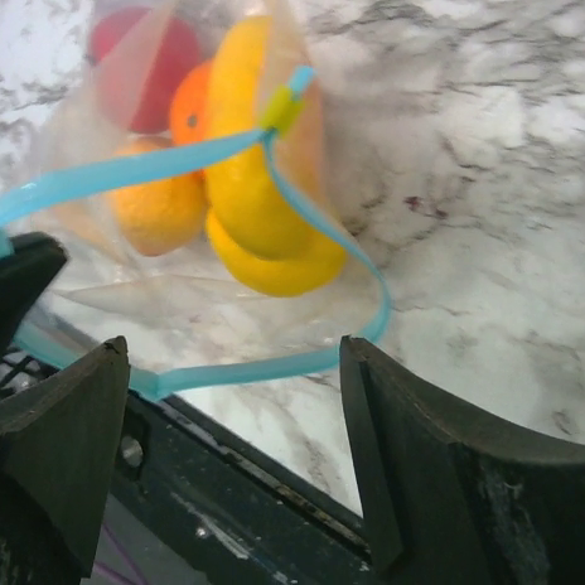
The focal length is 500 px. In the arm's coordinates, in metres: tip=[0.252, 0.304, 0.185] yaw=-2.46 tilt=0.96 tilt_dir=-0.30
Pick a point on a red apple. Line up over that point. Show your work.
Red apple: at (178, 58)
Where the gripper would land: (433, 288)
Gap right in the picture ≈ -0.140 m
Gap up in the picture ≈ 0.140 m
Picture right, in the arm's axes = (cos(yaw), sin(yaw)) = (cos(-2.46), sin(-2.46)) = (-0.777, -0.630)
Picture up, in the arm's axes = (-sin(yaw), cos(yaw)) = (0.630, -0.777)
Move = gap right * picture right + gap up * picture up = -0.140 * (-0.777, -0.630) + 0.140 * (0.630, -0.777) = (0.197, -0.021) m
Target = tip + move = (0.252, 0.304) + (0.197, -0.021) = (0.449, 0.283) m
Length of the move = sqrt(0.197^2 + (-0.021)^2) = 0.198 m
Lined up to begin with (within 0.02 m)? 0.198 >= 0.02, so no
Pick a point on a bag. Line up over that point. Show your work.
Bag: at (172, 174)
Where the gripper would land: (433, 288)
Gap right in the picture ≈ -0.024 m
Gap up in the picture ≈ 0.054 m
Picture right, in the arm's axes = (cos(yaw), sin(yaw)) = (cos(-2.46), sin(-2.46)) = (-0.777, -0.630)
Picture up, in the arm's axes = (-sin(yaw), cos(yaw)) = (0.630, -0.777)
Move = gap right * picture right + gap up * picture up = -0.024 * (-0.777, -0.630) + 0.054 * (0.630, -0.777) = (0.053, -0.027) m
Target = tip + move = (0.252, 0.304) + (0.053, -0.027) = (0.305, 0.277) m
Length of the move = sqrt(0.053^2 + (-0.027)^2) = 0.059 m
Lined up to begin with (within 0.02 m)? 0.059 >= 0.02, so no
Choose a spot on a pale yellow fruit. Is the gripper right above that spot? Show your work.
Pale yellow fruit: at (158, 213)
Where the gripper would land: (433, 288)
Gap right in the picture ≈ -0.156 m
Gap up in the picture ≈ 0.046 m
Picture right, in the arm's axes = (cos(yaw), sin(yaw)) = (cos(-2.46), sin(-2.46)) = (-0.777, -0.630)
Picture up, in the arm's axes = (-sin(yaw), cos(yaw)) = (0.630, -0.777)
Move = gap right * picture right + gap up * picture up = -0.156 * (-0.777, -0.630) + 0.046 * (0.630, -0.777) = (0.150, 0.063) m
Target = tip + move = (0.252, 0.304) + (0.150, 0.063) = (0.402, 0.367) m
Length of the move = sqrt(0.150^2 + 0.063^2) = 0.163 m
Lined up (within 0.02 m)? 0.163 >= 0.02, so no
